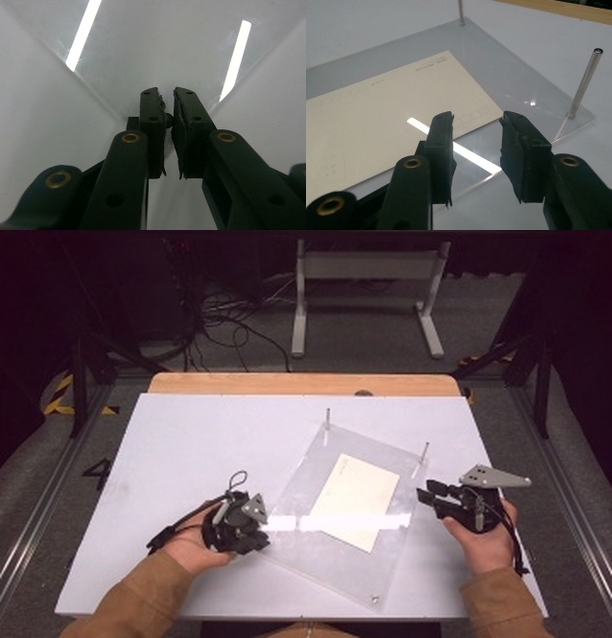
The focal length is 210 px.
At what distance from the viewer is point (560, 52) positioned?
0.265 meters

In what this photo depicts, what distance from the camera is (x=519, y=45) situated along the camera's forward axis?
0.923ft

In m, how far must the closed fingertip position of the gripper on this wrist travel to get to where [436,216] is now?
0.080

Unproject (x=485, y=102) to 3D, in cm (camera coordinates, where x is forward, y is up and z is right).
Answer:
(21.7, 1.3, 2.7)

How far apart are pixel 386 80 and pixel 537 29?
8.97 inches

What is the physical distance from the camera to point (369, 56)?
0.291 meters

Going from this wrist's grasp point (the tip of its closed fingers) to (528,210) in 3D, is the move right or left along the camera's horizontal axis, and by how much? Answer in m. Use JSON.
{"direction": "right", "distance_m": 0.040}

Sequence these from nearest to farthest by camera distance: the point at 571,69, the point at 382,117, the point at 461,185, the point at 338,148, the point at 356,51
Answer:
the point at 461,185
the point at 338,148
the point at 382,117
the point at 571,69
the point at 356,51

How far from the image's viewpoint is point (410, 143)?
19.2cm

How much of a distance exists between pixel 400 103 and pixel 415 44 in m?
0.118

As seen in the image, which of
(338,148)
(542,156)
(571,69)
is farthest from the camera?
(571,69)

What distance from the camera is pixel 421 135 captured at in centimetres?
19.6

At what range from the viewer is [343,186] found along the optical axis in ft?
0.558

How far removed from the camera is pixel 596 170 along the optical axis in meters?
0.163

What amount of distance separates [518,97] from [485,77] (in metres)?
0.048

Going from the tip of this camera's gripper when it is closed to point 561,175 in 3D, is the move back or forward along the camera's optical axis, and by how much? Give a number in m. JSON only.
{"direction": "back", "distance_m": 0.051}

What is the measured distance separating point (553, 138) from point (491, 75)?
0.335ft

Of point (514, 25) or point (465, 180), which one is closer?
point (465, 180)

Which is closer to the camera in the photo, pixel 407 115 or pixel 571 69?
pixel 407 115

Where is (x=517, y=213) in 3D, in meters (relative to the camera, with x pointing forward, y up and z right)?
(0.147, -0.069, 0.042)

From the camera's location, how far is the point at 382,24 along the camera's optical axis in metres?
0.352

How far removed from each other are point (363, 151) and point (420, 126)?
56 millimetres

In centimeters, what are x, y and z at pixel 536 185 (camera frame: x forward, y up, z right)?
(7.4, -2.5, 2.8)

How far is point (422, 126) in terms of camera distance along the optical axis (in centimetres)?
20.4

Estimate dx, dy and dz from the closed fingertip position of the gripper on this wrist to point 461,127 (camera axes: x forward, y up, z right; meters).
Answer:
(0.087, -0.005, -0.007)

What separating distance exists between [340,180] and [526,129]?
0.163m

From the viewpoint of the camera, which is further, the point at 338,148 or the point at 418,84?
the point at 418,84
